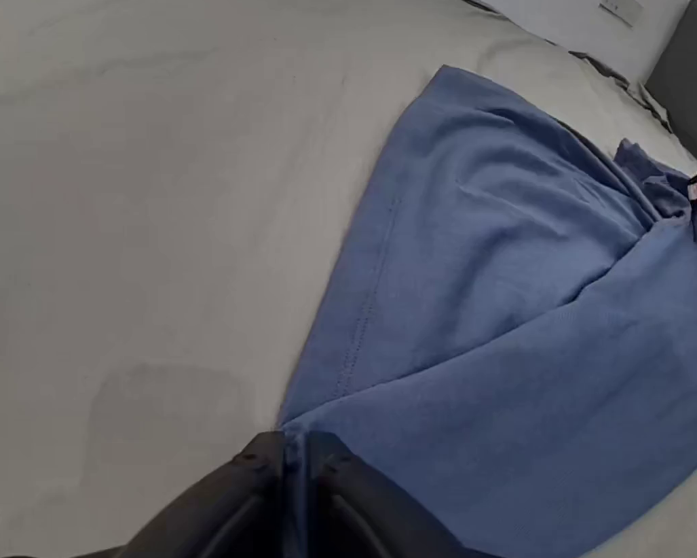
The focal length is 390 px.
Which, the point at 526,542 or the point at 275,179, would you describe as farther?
the point at 275,179

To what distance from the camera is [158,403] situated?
10.9 cm

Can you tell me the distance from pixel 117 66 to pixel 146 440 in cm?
25.8

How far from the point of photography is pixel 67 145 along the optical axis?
0.160 metres

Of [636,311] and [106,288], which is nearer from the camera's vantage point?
[106,288]

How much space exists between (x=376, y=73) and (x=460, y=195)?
0.160 m

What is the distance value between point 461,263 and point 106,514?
17.8 centimetres

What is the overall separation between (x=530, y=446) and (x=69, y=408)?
0.567ft

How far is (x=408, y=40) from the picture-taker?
40.8cm

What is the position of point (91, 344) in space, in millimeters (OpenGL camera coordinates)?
(-88, -23, -112)

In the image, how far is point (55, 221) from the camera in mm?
134

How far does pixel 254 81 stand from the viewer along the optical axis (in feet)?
0.794

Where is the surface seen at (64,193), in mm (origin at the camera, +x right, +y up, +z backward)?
(-130, 40, -143)

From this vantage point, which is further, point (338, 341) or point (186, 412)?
point (338, 341)

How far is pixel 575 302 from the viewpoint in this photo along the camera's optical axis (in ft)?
0.638

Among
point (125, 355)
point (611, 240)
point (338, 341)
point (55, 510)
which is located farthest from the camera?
point (611, 240)

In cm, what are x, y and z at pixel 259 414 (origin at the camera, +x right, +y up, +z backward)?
(-2.8, -4.4, -11.9)

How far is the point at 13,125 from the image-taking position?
15.8 centimetres

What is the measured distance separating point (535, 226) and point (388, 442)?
167mm

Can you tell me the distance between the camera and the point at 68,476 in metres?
0.086

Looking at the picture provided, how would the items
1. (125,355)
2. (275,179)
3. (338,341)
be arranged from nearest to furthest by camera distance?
(125,355)
(338,341)
(275,179)

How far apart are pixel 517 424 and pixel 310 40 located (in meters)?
0.350

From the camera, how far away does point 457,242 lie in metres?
0.194
